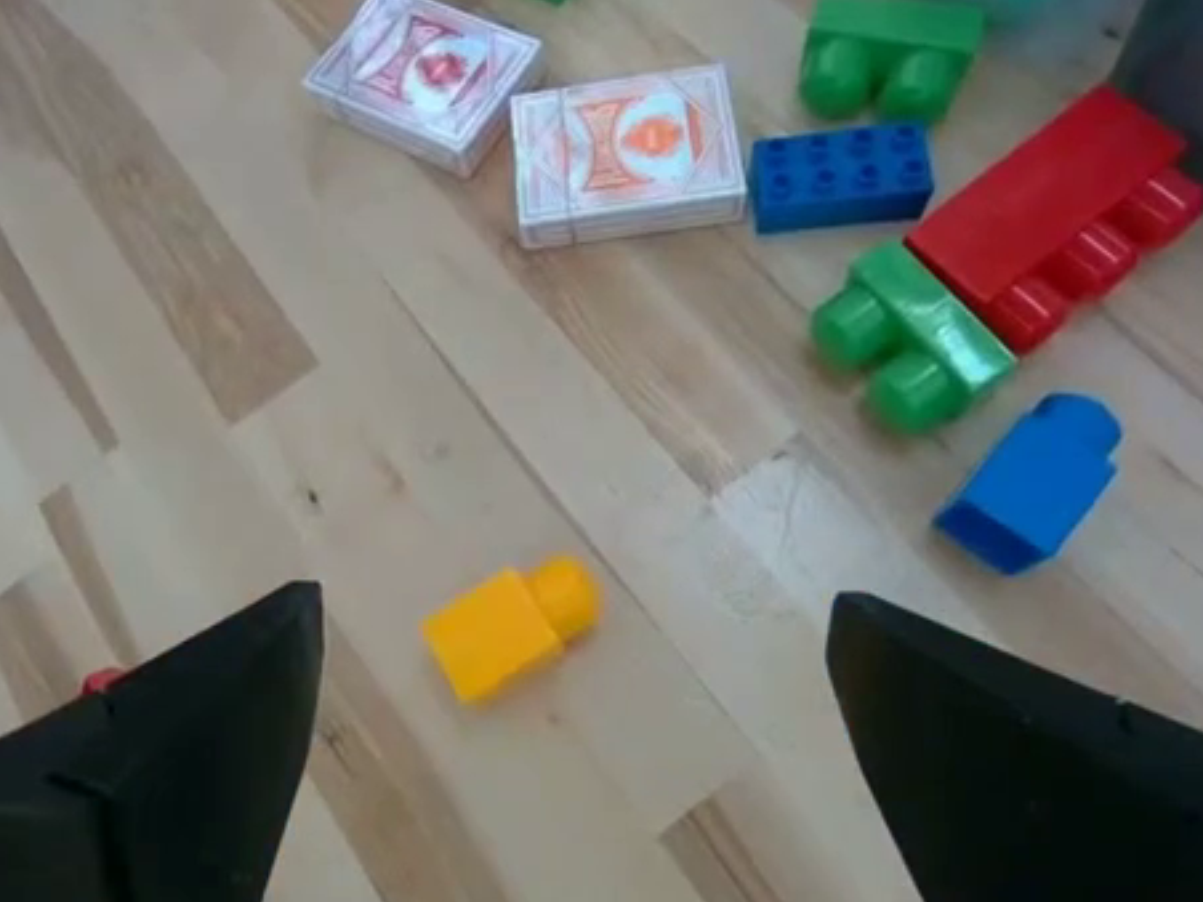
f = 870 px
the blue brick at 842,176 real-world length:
6.7 centimeters
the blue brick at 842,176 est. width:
3.7 centimeters
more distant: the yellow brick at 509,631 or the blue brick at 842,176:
The blue brick
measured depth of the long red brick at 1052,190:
30.3 centimeters
